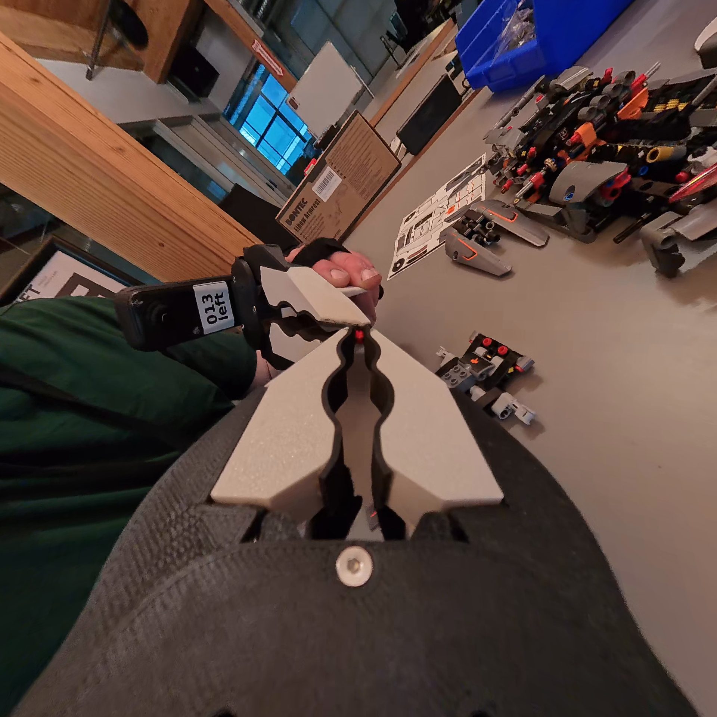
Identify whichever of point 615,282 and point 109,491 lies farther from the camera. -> Point 109,491
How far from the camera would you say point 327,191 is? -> About 27.0 in
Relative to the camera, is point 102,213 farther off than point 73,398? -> Yes
